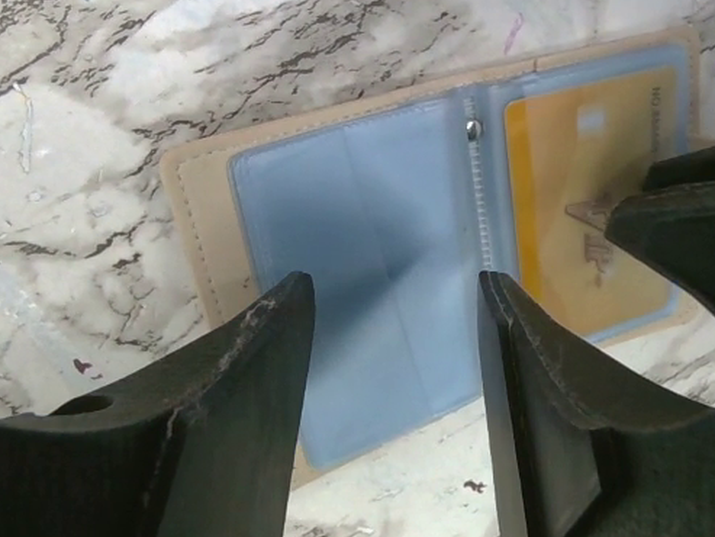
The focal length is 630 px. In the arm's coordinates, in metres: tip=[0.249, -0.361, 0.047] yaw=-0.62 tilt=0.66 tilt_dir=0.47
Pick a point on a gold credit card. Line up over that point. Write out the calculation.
Gold credit card: pixel (592, 132)
Going straight down, the gripper lands at: (370, 250)
Offset right in the image ≈ 0.067 m
Offset up in the image ≈ 0.029 m
Image right, in the arm's axes = (cos(yaw), sin(yaw)) = (cos(-0.62), sin(-0.62)) = (0.814, -0.581)
Image up, in the arm's axes = (-sin(yaw), cos(yaw)) = (0.581, 0.814)
Move = offset right · image right + offset up · image up = 0.067 · (0.814, -0.581) + 0.029 · (0.581, 0.814) = (0.071, -0.015) m
Target = tip + move = (0.249, -0.361) + (0.071, -0.015) = (0.320, -0.376) m
Distance to move = √(0.071² + (-0.015)²) = 0.073 m
Already lined up (within 0.02 m)? 0.073 ≥ 0.02, so no
